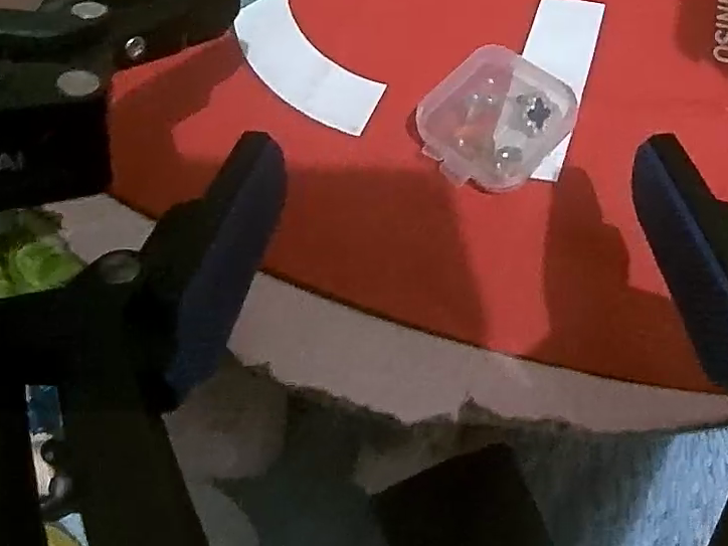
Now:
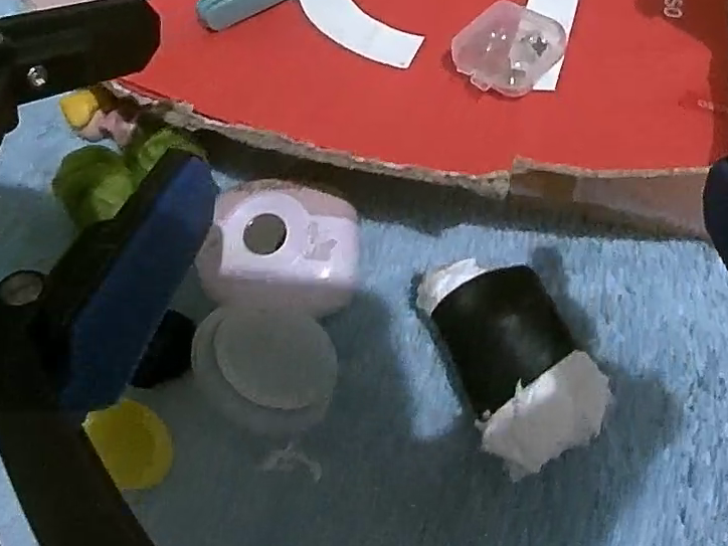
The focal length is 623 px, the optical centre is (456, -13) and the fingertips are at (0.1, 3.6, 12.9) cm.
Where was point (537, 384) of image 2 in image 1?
out of view
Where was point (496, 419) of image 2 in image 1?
out of view
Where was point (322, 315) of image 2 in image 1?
[234, 486]
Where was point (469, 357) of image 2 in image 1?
out of view
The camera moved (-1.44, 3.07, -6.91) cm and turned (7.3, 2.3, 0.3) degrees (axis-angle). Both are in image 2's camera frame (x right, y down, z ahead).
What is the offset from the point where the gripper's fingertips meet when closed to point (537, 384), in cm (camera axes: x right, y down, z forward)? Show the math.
In image 1: out of view, so can't triangulate
Depth by eye ≈ 12.8 cm
Right of the camera ≈ 2.0 cm
Down from the camera ≈ 9.7 cm
From the fingertips = (right, down, depth) − fingertips = (2.0, 9.7, 12.8) − (0.1, 3.6, 12.9) = (1.9, 6.1, -0.1) cm
Is that point where the fingertips would close? no
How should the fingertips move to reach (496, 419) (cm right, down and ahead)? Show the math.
In image 1: out of view, so can't triangulate
Depth by eye ≈ 12.3 cm
Right of the camera ≈ 1.0 cm
Down from the camera ≈ 10.4 cm
From the fingertips = (right, down, depth) − fingertips = (1.0, 10.4, 12.3) − (0.1, 3.6, 12.9) = (0.9, 6.8, -0.6) cm
Is that point where the fingertips would close? no
